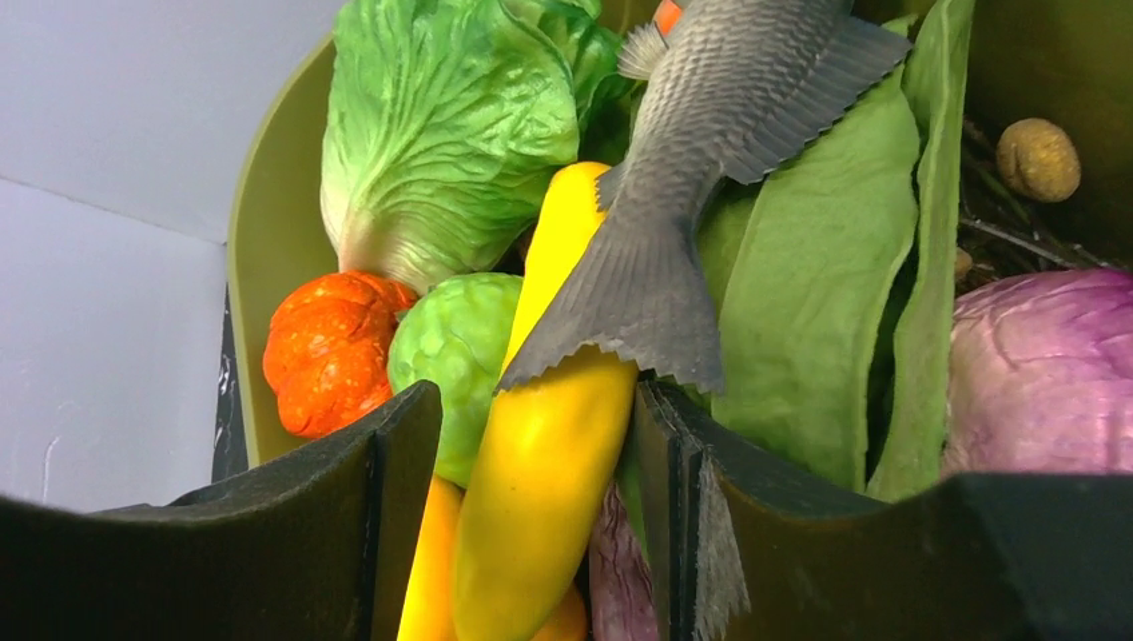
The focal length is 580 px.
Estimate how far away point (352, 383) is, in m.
0.21
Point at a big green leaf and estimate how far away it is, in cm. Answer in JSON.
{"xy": [831, 226], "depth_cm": 11.9}
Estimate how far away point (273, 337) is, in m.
0.22
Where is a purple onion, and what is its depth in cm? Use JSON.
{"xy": [1040, 366], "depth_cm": 10.8}
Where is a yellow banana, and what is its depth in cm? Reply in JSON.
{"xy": [556, 417], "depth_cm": 12.5}
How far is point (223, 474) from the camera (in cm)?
52.3
